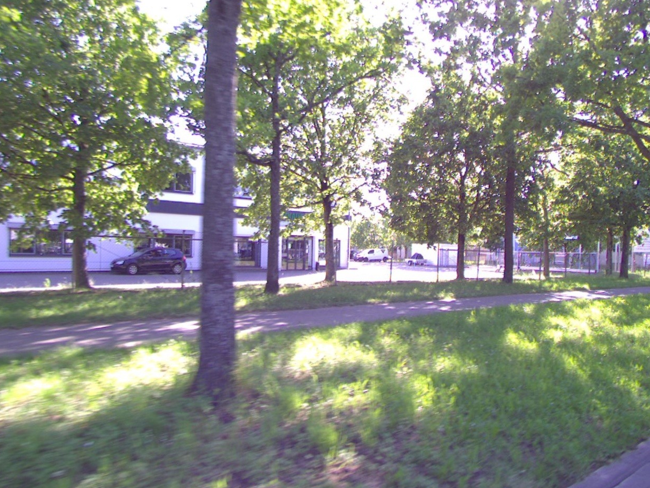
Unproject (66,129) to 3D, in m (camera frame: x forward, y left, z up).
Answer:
(14.92, 7.35, 3.13)

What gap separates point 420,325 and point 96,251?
1036 centimetres

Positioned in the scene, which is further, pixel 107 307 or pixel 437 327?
pixel 107 307

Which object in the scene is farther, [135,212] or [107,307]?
[135,212]

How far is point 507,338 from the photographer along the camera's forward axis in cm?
811

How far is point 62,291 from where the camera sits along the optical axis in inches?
519

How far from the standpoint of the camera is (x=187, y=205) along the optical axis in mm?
32821

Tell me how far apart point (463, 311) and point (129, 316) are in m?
6.61

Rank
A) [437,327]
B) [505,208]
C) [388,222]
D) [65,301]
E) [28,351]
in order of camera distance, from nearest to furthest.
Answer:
[28,351]
[437,327]
[65,301]
[505,208]
[388,222]

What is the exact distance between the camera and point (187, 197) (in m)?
32.9

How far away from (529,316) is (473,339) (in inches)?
121

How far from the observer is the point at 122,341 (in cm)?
668

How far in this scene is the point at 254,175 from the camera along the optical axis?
17865 mm

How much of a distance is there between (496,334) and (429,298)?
6303 mm

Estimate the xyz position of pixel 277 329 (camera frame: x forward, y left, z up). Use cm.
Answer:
(814, 74, -129)

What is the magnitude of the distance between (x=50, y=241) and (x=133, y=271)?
46.5 feet

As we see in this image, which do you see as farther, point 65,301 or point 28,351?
point 65,301

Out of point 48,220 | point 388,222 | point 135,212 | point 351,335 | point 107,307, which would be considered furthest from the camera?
point 135,212

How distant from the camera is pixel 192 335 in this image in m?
7.73

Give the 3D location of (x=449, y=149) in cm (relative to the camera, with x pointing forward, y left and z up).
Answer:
(1955, -465, 340)

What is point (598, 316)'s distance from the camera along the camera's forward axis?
1148 centimetres

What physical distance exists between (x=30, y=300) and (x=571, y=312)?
38.3 feet

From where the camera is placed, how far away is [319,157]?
20693 millimetres
